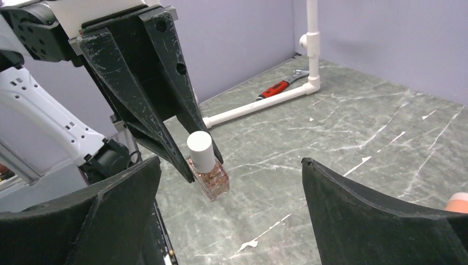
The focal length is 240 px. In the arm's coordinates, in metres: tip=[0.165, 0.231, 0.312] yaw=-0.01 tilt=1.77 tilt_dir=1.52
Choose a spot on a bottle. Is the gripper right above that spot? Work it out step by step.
Bottle: at (212, 179)
Where the gripper would land: below the image
Gap right in the image ≈ -0.019 m
Gap up in the image ≈ 0.010 m
Image right, in the arm's axes = (cos(yaw), sin(yaw)) = (cos(-0.01), sin(-0.01)) = (1.000, -0.010)
Image up, in the arm's axes = (-sin(yaw), cos(yaw)) = (0.010, 1.000)
Move = gap right * image right + gap up * image up = -0.019 * (1.000, -0.010) + 0.010 * (0.010, 1.000) = (-0.019, 0.010) m
New position = tip + move = (0.165, 0.231) + (-0.019, 0.010) = (0.146, 0.241) m
Length of the move = sqrt((-0.019)^2 + 0.010^2) = 0.021 m
Lined up (within 0.02 m)? 0.021 >= 0.02, so no
